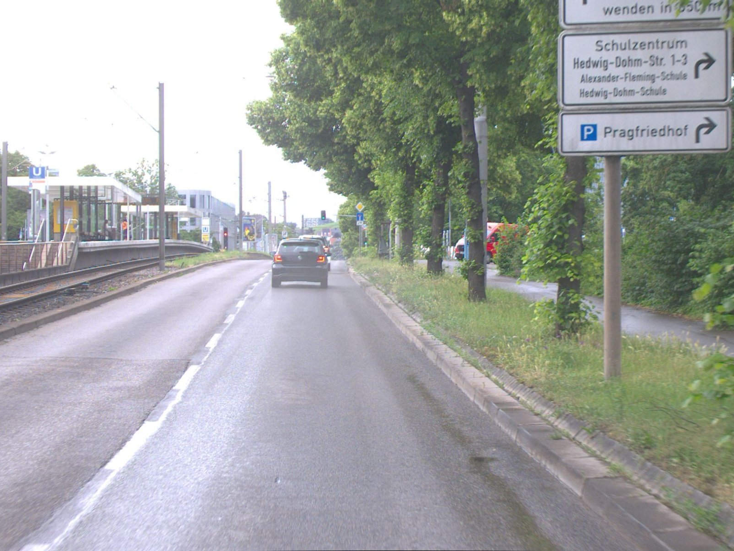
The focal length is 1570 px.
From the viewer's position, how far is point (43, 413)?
47.5 ft

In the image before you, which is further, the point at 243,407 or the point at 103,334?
the point at 103,334

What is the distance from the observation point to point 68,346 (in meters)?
22.5

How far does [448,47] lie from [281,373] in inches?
537

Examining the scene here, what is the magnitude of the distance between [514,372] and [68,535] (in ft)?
30.2

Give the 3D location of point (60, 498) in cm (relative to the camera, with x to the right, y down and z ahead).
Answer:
(-194, 140, 1000)

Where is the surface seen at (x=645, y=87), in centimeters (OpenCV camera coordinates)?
(275, -184, 1546)

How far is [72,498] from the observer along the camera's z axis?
32.9 feet

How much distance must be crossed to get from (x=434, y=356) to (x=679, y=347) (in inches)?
155

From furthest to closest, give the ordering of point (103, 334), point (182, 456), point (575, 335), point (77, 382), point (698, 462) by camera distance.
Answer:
1. point (103, 334)
2. point (575, 335)
3. point (77, 382)
4. point (182, 456)
5. point (698, 462)

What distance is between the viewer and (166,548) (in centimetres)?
849

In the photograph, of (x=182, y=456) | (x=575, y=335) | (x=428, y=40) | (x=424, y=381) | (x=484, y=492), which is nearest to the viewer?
(x=484, y=492)

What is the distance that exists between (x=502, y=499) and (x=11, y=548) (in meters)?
3.41

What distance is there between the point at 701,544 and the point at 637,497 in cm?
144

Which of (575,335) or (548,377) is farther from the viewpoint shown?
(575,335)

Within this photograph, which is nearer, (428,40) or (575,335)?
(575,335)

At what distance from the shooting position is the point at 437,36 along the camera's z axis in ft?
101

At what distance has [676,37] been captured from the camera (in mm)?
15410

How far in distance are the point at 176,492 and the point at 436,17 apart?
2249 centimetres

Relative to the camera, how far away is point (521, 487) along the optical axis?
10841mm

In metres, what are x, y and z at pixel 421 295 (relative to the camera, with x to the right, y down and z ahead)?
(1.16, 0.43, 33.45)

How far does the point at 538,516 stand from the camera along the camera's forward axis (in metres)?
9.77

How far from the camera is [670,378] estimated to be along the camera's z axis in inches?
579
